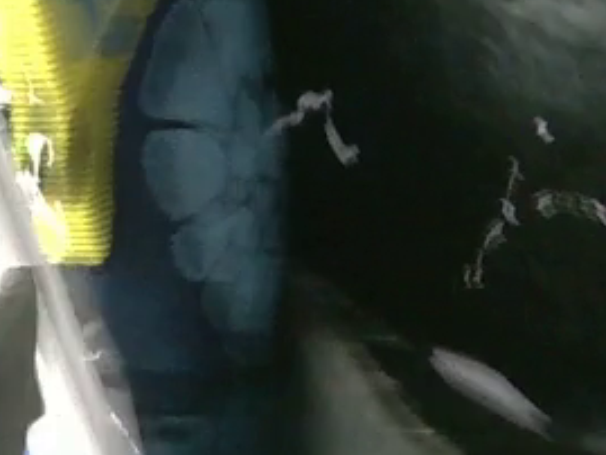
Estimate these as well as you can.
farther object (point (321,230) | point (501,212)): Point (321,230).
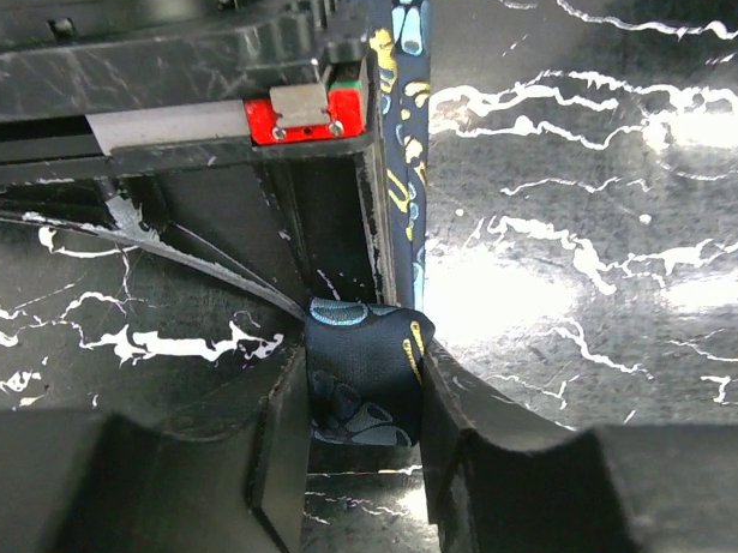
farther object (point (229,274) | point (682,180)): Point (682,180).
